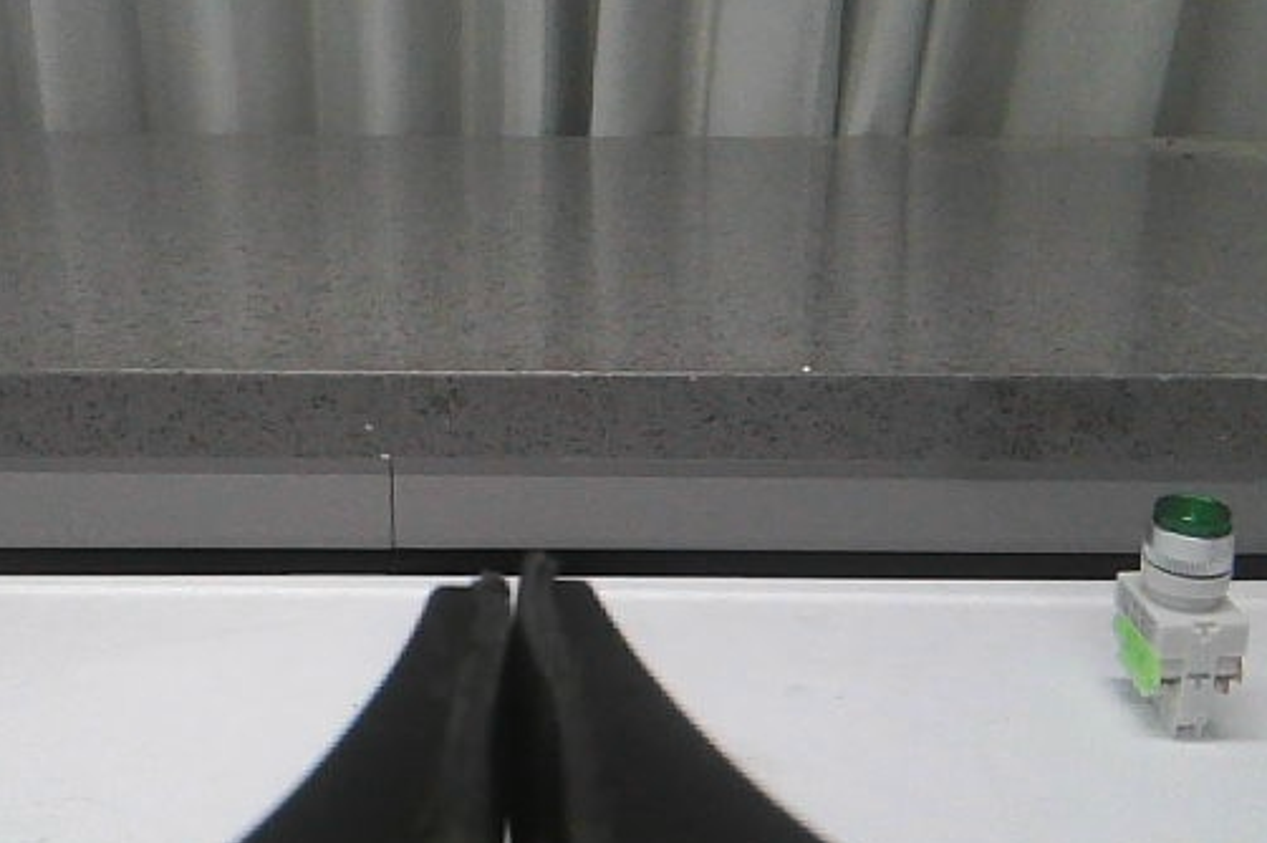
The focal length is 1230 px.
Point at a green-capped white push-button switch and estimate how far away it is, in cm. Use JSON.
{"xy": [1187, 644], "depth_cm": 42.2}
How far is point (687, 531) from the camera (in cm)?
55.2
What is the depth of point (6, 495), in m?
0.55
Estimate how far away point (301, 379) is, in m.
0.52
